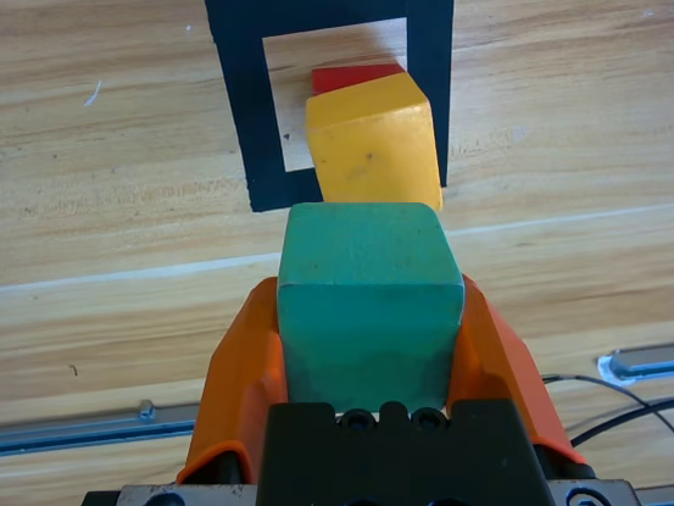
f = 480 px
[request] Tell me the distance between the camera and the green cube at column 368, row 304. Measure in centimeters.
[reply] 10.4 cm
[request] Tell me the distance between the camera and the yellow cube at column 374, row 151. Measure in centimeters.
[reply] 15.4 cm
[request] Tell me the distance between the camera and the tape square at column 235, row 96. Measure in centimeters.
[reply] 21.8 cm
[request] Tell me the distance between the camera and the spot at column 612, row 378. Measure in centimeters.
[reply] 32.8 cm
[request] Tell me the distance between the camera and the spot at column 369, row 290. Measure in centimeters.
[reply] 10.2 cm
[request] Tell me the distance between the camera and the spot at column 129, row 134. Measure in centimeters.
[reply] 22.4 cm
